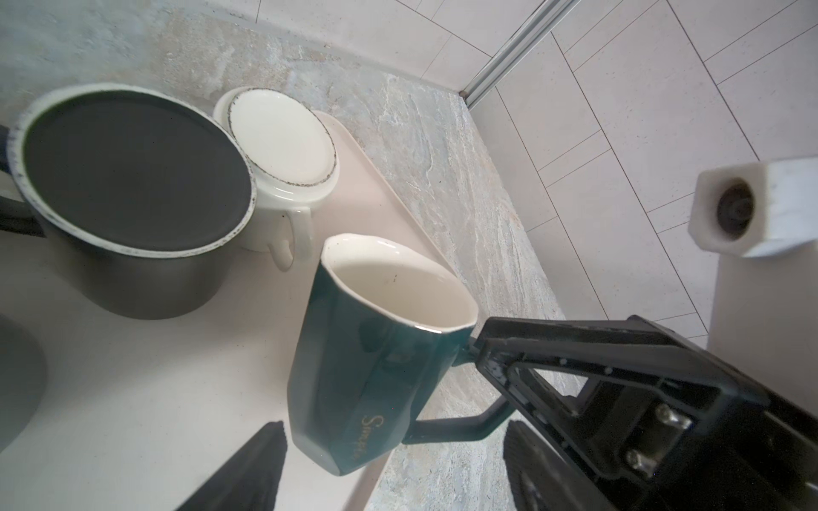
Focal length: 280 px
Counting pixel rows from the top of the image, which of the dark green mug seen at 390,318 or the white mug seen at 279,133 has the lower row index?
The white mug.
If you read the photo like a line of Hebrew text, does the white mug seen at 279,133 come after or before the middle?
After.
Which way should the wrist camera pan, right or left, to bring the white mug seen at 279,133 to the middle of the image?
Left.
Scanning this photo from bottom to top, which of the white mug seen at 279,133 or the dark green mug seen at 390,318 do you reach last?
The white mug.
Were the two exactly the same model, which would appear bigger in this gripper's view, the dark green mug seen at 390,318 or the white mug seen at 279,133?
The dark green mug.
